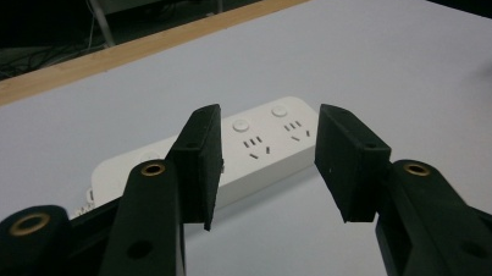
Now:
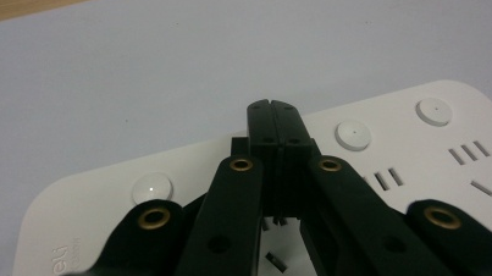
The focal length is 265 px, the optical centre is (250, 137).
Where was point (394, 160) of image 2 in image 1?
[259, 133]
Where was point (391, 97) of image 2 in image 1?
[260, 107]
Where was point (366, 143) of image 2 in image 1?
[247, 128]
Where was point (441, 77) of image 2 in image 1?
[301, 96]
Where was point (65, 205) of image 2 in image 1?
[109, 170]
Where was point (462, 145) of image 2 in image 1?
[289, 123]
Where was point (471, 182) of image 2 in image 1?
[291, 137]
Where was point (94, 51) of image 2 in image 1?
[97, 106]
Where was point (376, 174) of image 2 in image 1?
[250, 139]
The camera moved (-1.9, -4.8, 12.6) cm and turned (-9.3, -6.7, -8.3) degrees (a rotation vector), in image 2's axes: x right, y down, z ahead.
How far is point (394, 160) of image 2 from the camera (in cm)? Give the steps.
Match in image 1: (259, 133)
Lens distortion: small
Corrected for the turn = (259, 133) rotated by (9.3, 6.7, 8.3) degrees = (294, 93)
Parallax in x = 294 − 394 = -100 px
Pixels from centre = 294 − 250 = 44 px
Depth = (focal length × move right − pixels from centre × move ahead) / parallax = (265 × (-1.9) − 44 × 12.6) / (-100) = (-503.5 − 554.4) / (-100) = -1057.9 / (-100) = 10.6 cm
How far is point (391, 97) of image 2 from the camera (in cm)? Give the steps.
Match in image 1: (260, 107)
Lens distortion: small
Corrected for the turn = (260, 107) rotated by (9.3, 6.7, 8.3) degrees = (300, 66)
Parallax in x = 300 − 391 = -91 px
Pixels from centre = 300 − 250 = 50 px
Depth = (focal length × move right − pixels from centre × move ahead) / parallax = (265 × (-1.9) − 50 × 12.6) / (-91) = (-503.5 − 630) / (-91) = -1133.5 / (-91) = 12.5 cm
